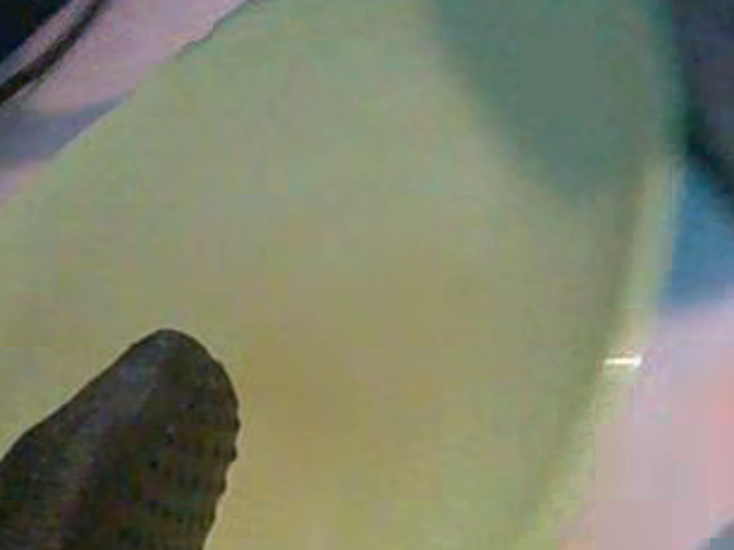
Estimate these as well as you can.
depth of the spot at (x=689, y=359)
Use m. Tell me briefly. Depth: 0.136 metres.
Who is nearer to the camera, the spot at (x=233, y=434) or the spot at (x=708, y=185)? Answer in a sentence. Pretty sure it's the spot at (x=233, y=434).
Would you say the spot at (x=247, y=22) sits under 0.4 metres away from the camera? yes
